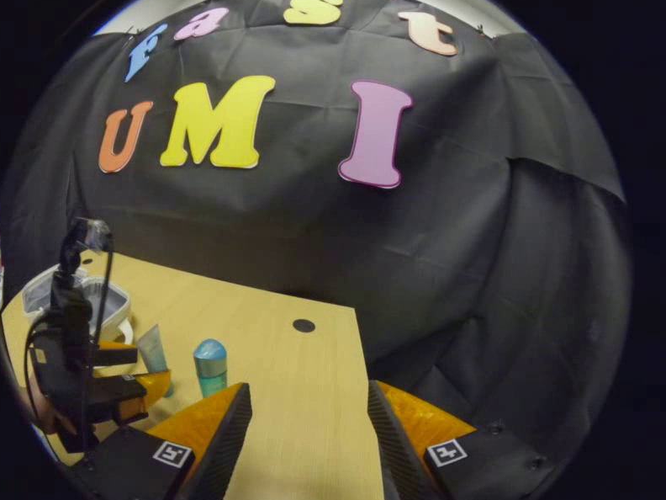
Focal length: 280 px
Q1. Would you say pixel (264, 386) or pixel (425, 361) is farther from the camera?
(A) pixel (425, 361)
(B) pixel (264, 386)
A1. A

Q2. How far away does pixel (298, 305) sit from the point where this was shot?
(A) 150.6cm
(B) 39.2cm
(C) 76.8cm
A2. C

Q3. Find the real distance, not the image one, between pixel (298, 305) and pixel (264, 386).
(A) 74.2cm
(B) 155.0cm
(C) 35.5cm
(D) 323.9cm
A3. C

